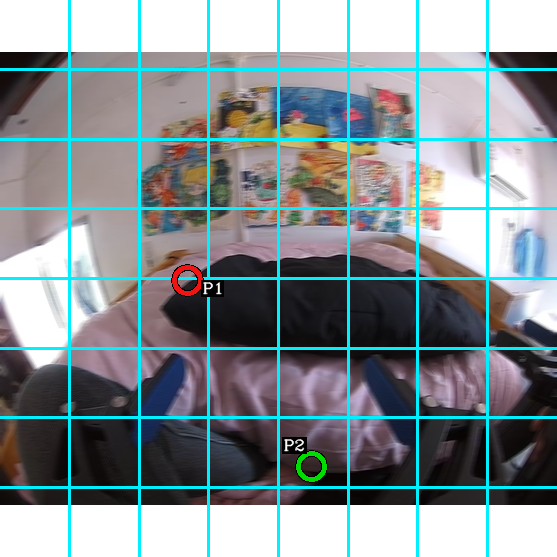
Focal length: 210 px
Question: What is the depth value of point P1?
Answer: Close to 56.1 centimeters.

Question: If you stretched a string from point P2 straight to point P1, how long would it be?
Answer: roughly 52.4 centimeters

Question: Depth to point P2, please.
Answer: Roughly 21.0 centimeters.

